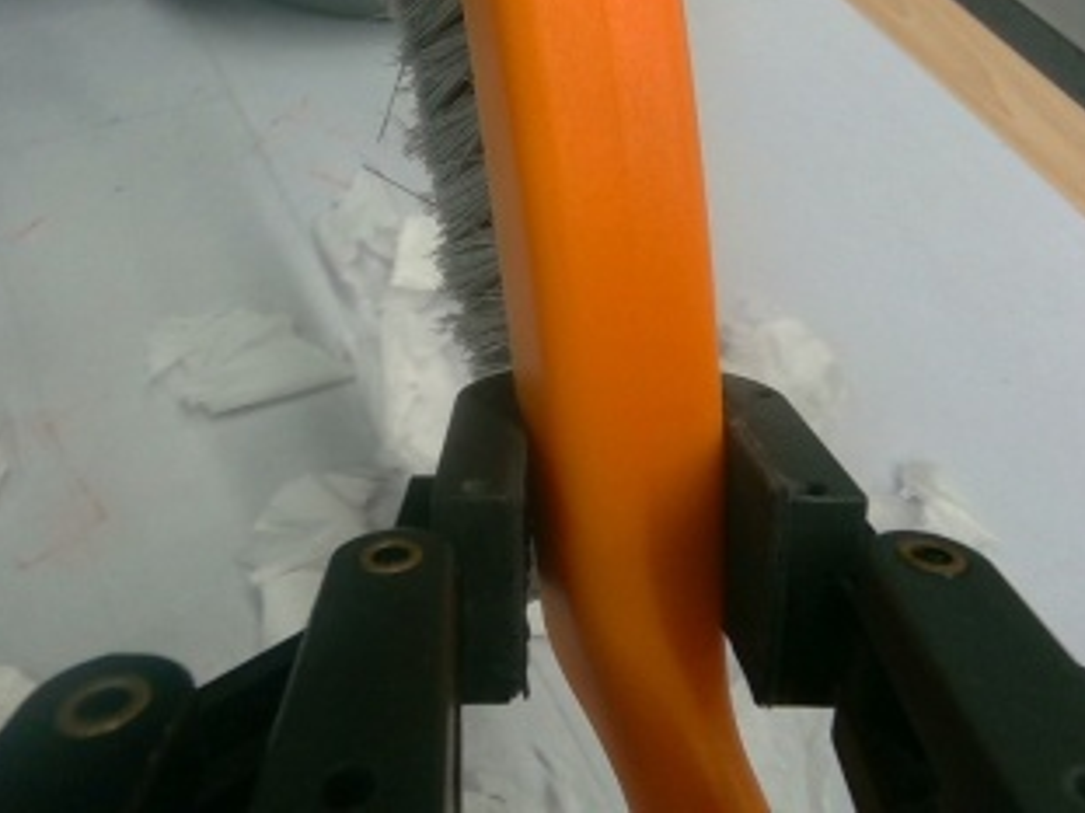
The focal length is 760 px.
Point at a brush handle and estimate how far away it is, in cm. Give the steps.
Pixel: (601, 291)
Opposite edges: (524, 406), (721, 379)
Apparent span = sqrt((721 - 524)^2 + (406 - 379)^2) = 199 px
Actual span: about 2.3 cm
Depth = focal length * actual span / apparent span = 760 * 2.3 / 199 = 8.8 cm
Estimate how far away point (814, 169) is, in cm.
31.5
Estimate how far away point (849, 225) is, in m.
0.301
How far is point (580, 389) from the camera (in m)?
0.084
